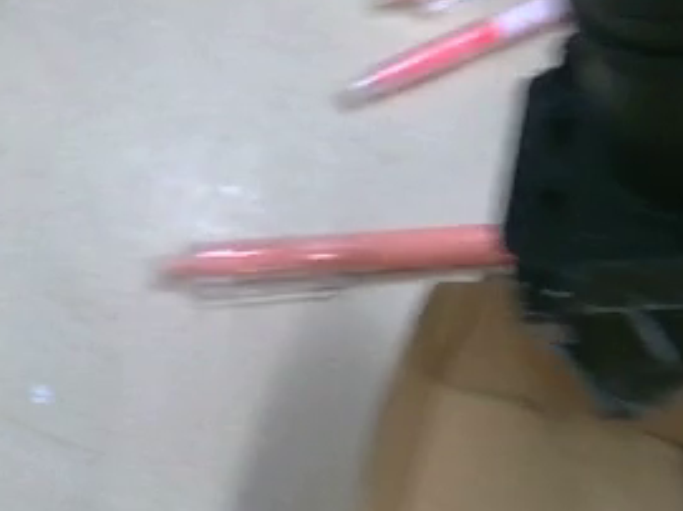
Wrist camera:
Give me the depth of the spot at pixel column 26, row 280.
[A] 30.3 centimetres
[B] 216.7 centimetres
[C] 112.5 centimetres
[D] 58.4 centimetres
[A] 30.3 centimetres

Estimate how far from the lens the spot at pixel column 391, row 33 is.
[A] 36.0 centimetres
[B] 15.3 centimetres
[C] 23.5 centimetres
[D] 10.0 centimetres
[A] 36.0 centimetres

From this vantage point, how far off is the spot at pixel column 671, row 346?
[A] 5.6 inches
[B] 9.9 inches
[B] 9.9 inches

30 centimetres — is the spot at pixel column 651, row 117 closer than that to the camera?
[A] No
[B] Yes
[B] Yes

